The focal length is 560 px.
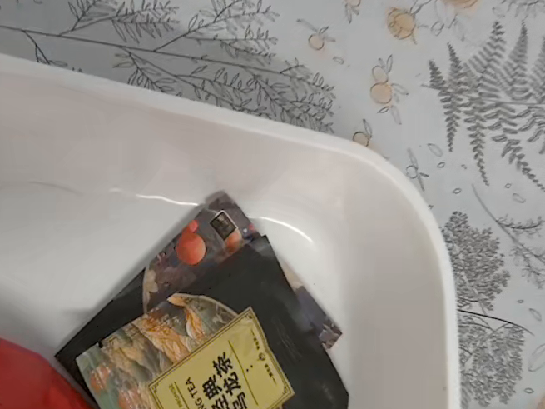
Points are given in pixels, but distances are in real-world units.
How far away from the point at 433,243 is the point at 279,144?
0.215 feet

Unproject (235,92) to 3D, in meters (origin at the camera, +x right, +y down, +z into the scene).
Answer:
(-0.017, -0.049, 0.257)

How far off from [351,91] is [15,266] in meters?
0.17

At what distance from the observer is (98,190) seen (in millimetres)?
217

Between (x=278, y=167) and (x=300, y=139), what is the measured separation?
1.9cm

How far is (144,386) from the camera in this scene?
7.83 inches

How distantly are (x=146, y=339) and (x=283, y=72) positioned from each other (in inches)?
5.30

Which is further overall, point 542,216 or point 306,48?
point 542,216

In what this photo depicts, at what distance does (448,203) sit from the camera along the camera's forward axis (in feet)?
0.98

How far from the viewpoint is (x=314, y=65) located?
279mm

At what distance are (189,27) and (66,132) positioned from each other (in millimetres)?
91

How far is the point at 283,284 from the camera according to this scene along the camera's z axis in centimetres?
23.8

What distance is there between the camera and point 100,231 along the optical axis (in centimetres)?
21.6

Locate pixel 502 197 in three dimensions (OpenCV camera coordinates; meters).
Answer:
(0.126, -0.004, 0.316)

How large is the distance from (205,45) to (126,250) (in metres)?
0.10

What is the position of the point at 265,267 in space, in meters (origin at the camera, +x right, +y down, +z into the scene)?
(-0.003, 0.024, 0.236)

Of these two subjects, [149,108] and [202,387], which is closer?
[149,108]

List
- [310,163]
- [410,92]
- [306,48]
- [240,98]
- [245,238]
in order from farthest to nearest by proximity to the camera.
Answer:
[410,92] > [306,48] > [240,98] > [245,238] > [310,163]

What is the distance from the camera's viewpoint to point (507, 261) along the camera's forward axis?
309mm

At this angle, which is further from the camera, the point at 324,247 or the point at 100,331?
the point at 324,247

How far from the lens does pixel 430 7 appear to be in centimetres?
32.0

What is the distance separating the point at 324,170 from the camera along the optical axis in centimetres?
20.6

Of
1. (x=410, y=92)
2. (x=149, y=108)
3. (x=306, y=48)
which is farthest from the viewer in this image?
(x=410, y=92)
